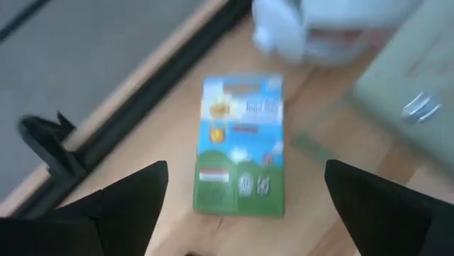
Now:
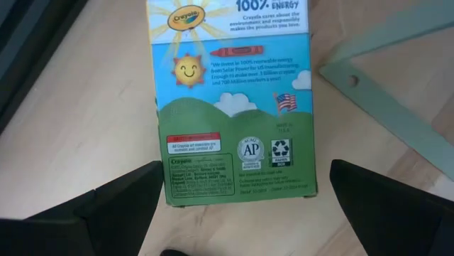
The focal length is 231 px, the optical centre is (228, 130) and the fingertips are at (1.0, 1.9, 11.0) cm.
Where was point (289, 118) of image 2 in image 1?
[268, 167]
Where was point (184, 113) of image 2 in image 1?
[211, 157]
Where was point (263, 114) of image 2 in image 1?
[254, 164]
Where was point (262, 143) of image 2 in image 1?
[252, 180]
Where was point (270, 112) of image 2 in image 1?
[258, 162]
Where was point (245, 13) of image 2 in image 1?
[250, 111]
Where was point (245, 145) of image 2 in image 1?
[242, 180]
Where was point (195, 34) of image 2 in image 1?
[223, 118]
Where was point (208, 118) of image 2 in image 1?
[223, 162]
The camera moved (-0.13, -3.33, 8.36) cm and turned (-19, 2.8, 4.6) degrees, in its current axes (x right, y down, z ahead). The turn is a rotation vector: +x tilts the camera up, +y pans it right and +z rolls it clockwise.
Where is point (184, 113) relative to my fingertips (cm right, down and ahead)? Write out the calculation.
Same point in image 1: (211, 157)
Lens distortion: small
Corrected for the turn = (211, 157) rotated by (19, -2.8, -4.6) degrees = (198, 81)
Disparity in y = 81 - 113 = -32 px
Pixels from centre = 81 - 130 = -49 px
Depth = (focal length * move down - pixels from centre * move ahead) / disparity = (231 * (-3.33) - (-49) * 8.36) / (-32) = (-769.23 - (-409.64)) / (-32) = -359.59 / (-32) = 11.2 cm
Right of the camera = (x - centre x) * depth / focal length = (184 - 228) * 11.2 / 231 = -2.1 cm
Down from the camera = (y - centre y) * depth / focal length = (113 - 130) * 11.2 / 231 = -0.8 cm
Offset = (right, down, depth) - fingertips = (-2.1, -0.8, 11.2) - (1.0, 1.9, 11.0) = (-3.1, -2.7, 0.2) cm
Is that point where the fingertips would close? no
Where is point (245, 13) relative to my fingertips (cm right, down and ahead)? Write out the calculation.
Same point in image 1: (250, 111)
Lens distortion: small, but the point shifts too little to triangulate reliably
Depth by eye: about 9.8 cm
Right of the camera = (x - centre x) * depth / focal length = (245 - 228) * 9.8 / 231 = 0.7 cm
Down from the camera = (y - centre y) * depth / focal length = (13 - 130) * 9.8 / 231 = -5.0 cm
Offset = (right, down, depth) - fingertips = (0.7, -5.0, 9.8) - (1.0, 1.9, 11.0) = (-0.3, -6.9, -1.2) cm
Is that point where the fingertips would close? no
